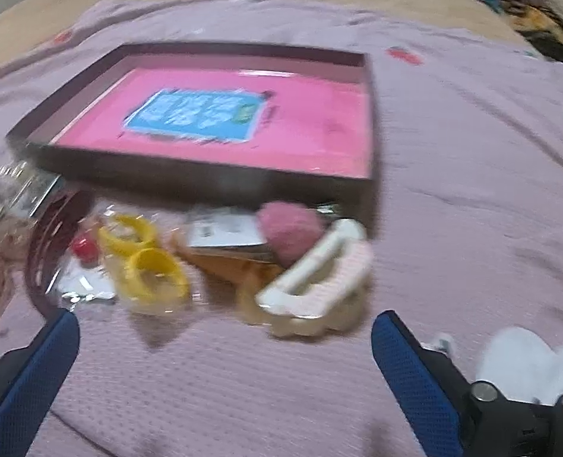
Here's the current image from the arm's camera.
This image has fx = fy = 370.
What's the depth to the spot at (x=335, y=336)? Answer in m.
From where the picture was taken, the spot at (x=335, y=336) is about 0.191 m away.
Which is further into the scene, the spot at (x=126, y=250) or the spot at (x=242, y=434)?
Ranking the spot at (x=126, y=250) and the spot at (x=242, y=434) by depth, the farther comes out as the spot at (x=126, y=250).
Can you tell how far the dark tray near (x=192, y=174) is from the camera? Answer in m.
By my estimate, the dark tray near (x=192, y=174) is 0.231 m from the camera.
